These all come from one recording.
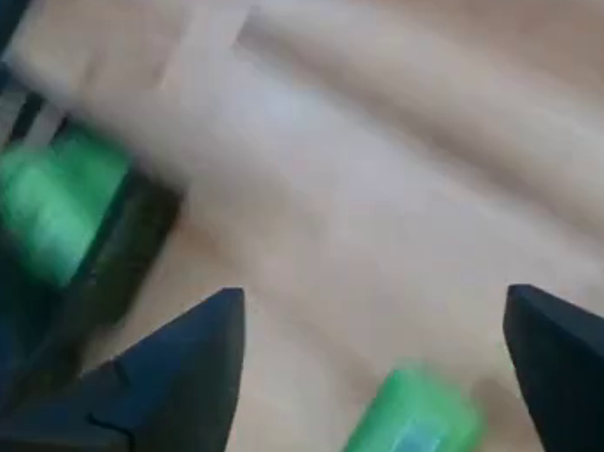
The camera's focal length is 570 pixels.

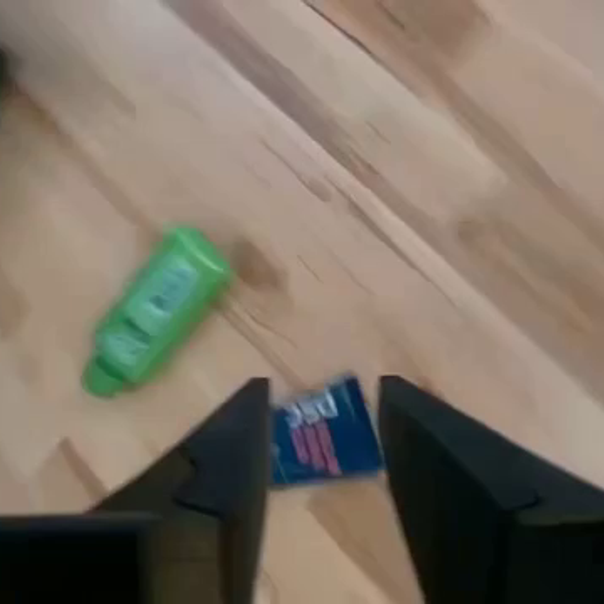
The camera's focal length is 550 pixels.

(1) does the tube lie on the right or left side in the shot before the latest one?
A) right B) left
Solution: A
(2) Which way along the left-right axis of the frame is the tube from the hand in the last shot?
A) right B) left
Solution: B
